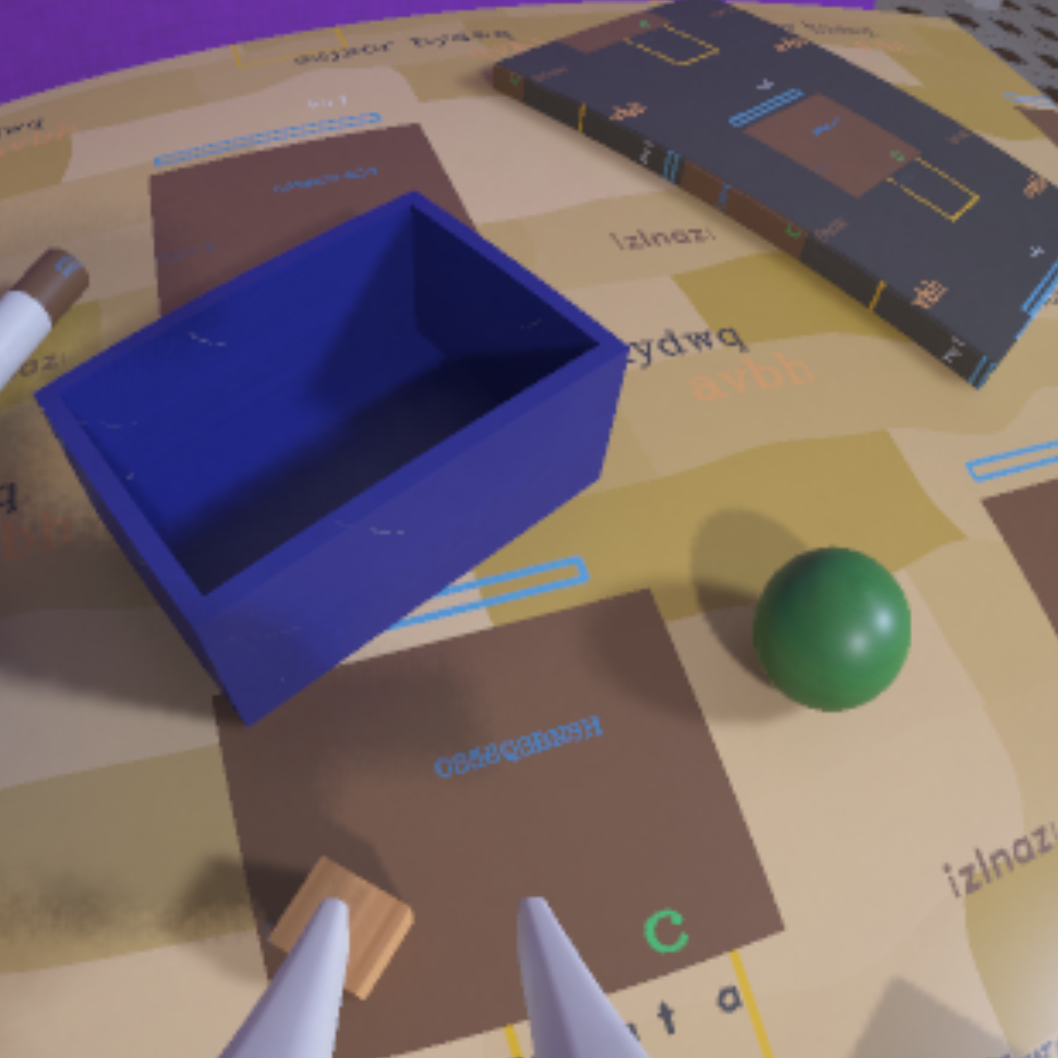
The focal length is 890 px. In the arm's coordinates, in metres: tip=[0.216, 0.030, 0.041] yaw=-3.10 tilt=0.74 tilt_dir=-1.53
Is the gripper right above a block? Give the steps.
Block: pixel (368, 922)
Where the gripper would land if it went straight down: (434, 965)
Error right in the picture ≈ -0.013 m
Error up in the picture ≈ 0.007 m
Picture right, in the arm's axes = (cos(yaw), sin(yaw)) = (cos(-3.10), sin(-3.10)) = (-0.999, -0.042)
Picture up, in the arm's axes = (-sin(yaw), cos(yaw)) = (0.042, -0.999)
Move = error right * picture right + error up * picture up = -0.013 * (-0.999, -0.042) + 0.007 * (0.042, -0.999) = (0.013, -0.006) m
Goal = tip + move = (0.216, 0.030) + (0.013, -0.006) = (0.229, 0.024) m
Distance to move = sqrt(0.013^2 + (-0.006)^2) = 0.014 m
Lined up (within 0.02 m)? 0.014 < 0.02, so yes
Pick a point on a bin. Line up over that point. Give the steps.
Bin: pixel (330, 419)
Where the gripper would land if it went straight down: (434, 965)
Error right in the picture ≈ -0.029 m
Error up in the picture ≈ 0.150 m
Picture right, in the arm's axes = (cos(yaw), sin(yaw)) = (cos(-3.10), sin(-3.10)) = (-0.999, -0.042)
Picture up, in the arm's axes = (-sin(yaw), cos(yaw)) = (0.042, -0.999)
Move = error right * picture right + error up * picture up = -0.029 * (-0.999, -0.042) + 0.150 * (0.042, -0.999) = (0.035, -0.149) m
Goal = tip + move = (0.216, 0.030) + (0.035, -0.149) = (0.251, -0.119) m
Distance to move = sqrt(0.035^2 + (-0.149)^2) = 0.153 m
Lined up to begin with (within 0.02 m)? 0.153 >= 0.02, so no
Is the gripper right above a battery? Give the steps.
Battery: pixel (5, 340)
Where the gripper would land if it went straight down: (434, 965)
Error right in the picture ≈ -0.137 m
Error up in the picture ≈ 0.180 m
Picture right, in the arm's axes = (cos(yaw), sin(yaw)) = (cos(-3.10), sin(-3.10)) = (-0.999, -0.042)
Picture up, in the arm's axes = (-sin(yaw), cos(yaw)) = (0.042, -0.999)
Move = error right * picture right + error up * picture up = -0.137 * (-0.999, -0.042) + 0.180 * (0.042, -0.999) = (0.144, -0.174) m
Goal = tip + move = (0.216, 0.030) + (0.144, -0.174) = (0.360, -0.144) m
Distance to move = sqrt(0.144^2 + (-0.174)^2) = 0.226 m
Lined up (within 0.02 m)? 0.226 >= 0.02, so no
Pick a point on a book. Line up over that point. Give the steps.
Book: pixel (820, 169)
Where the gripper would land if it went straight down: (434, 965)
Error right in the picture ≈ 0.160 m
Error up in the picture ≈ 0.281 m
Picture right, in the arm's axes = (cos(yaw), sin(yaw)) = (cos(-3.10), sin(-3.10)) = (-0.999, -0.042)
Picture up, in the arm's axes = (-sin(yaw), cos(yaw)) = (0.042, -0.999)
Move = error right * picture right + error up * picture up = 0.160 * (-0.999, -0.042) + 0.281 * (0.042, -0.999) = (-0.148, -0.287) m
Goal = tip + move = (0.216, 0.030) + (-0.148, -0.287) = (0.068, -0.257) m
Distance to move = sqrt((-0.148)^2 + (-0.287)^2) = 0.323 m
Lined up to begin with (within 0.02 m)? 0.323 >= 0.02, so no
